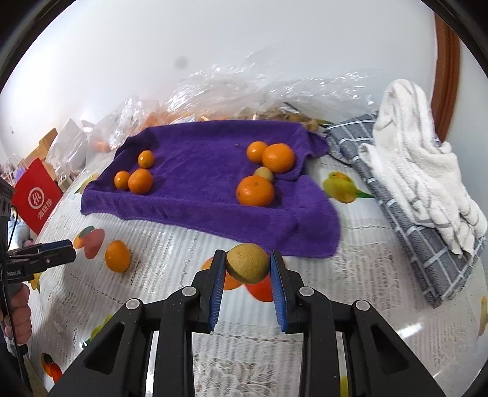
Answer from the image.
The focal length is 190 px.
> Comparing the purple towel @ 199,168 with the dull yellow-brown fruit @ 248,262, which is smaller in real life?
the dull yellow-brown fruit
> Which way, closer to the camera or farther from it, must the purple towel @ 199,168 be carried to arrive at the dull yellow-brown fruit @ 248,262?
closer
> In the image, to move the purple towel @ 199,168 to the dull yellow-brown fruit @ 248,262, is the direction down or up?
down
